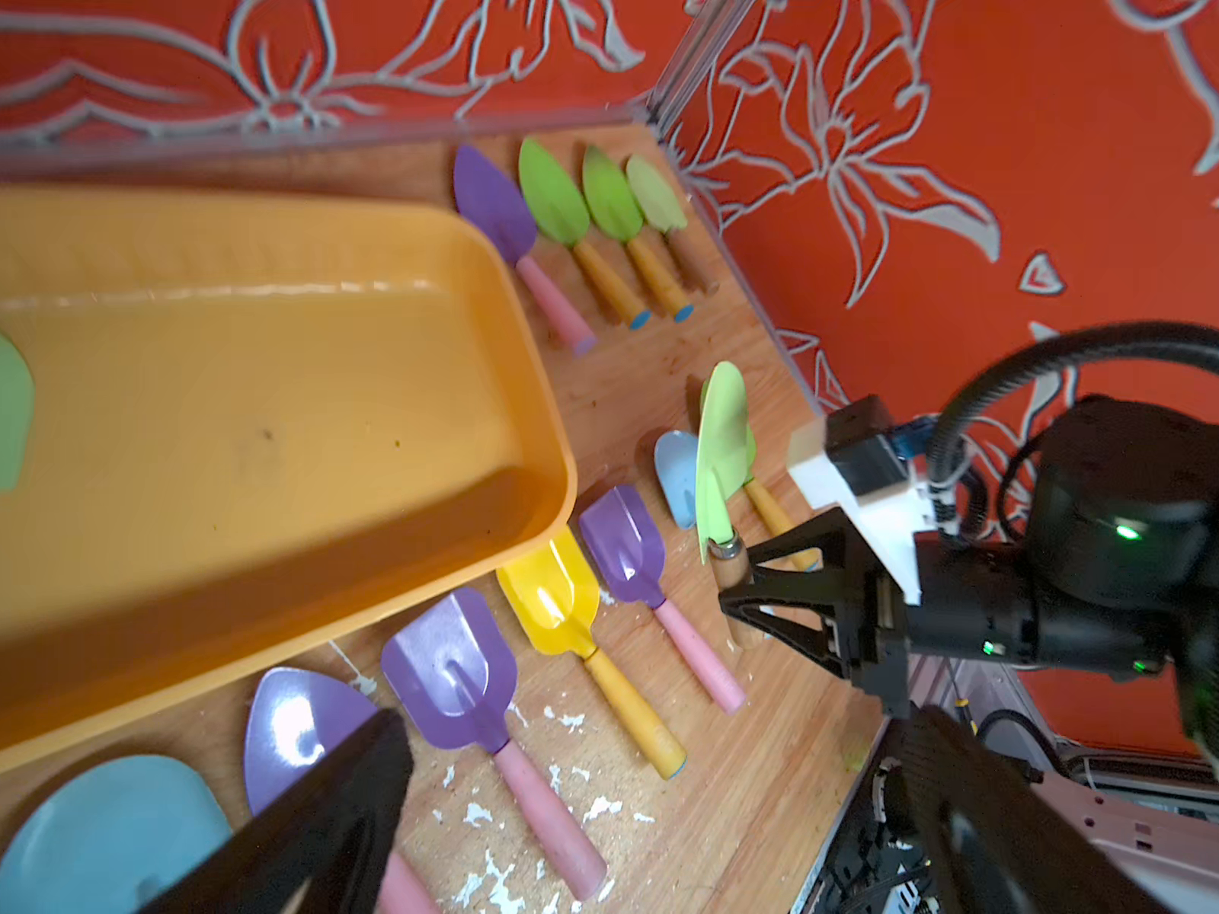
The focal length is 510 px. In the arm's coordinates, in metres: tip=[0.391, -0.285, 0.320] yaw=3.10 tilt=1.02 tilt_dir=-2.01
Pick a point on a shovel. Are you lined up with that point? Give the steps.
Shovel: pixel (449, 664)
Spot straight below the gripper: (402, 704)
Error right in the picture ≈ 0.022 m
Error up in the picture ≈ 0.022 m
Picture right, in the arm's axes = (cos(yaw), sin(yaw)) = (cos(3.10), sin(3.10)) = (-0.999, 0.042)
Picture up, in the arm's axes = (-sin(yaw), cos(yaw)) = (-0.042, -0.999)
Move = error right · picture right + error up · picture up = 0.022 · (-0.999, 0.042) + 0.022 · (-0.042, -0.999) = (-0.023, -0.021) m
New position = tip + move = (0.391, -0.285) + (-0.023, -0.021) = (0.368, -0.306) m
Length of the move = √((-0.023)² + (-0.021)²) = 0.031 m
Lined up (within 0.02 m)? 0.031 ≥ 0.02, so no
